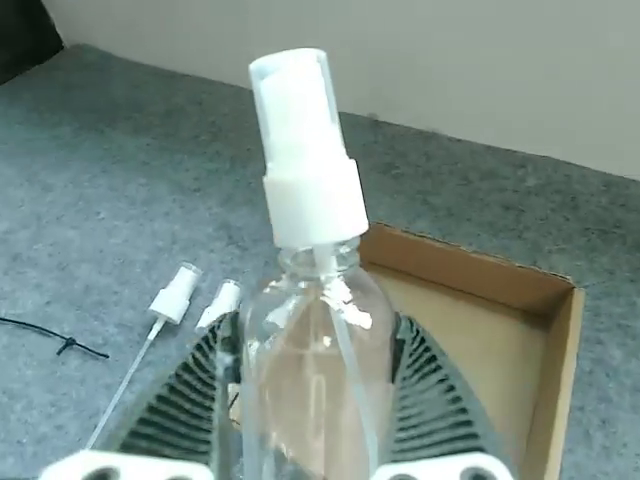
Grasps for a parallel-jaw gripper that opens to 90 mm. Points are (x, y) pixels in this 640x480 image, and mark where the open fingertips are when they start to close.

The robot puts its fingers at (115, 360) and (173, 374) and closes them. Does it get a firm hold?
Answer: No

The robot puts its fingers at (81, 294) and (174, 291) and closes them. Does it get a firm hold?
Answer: No

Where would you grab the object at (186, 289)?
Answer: [[146, 309], [194, 327]]

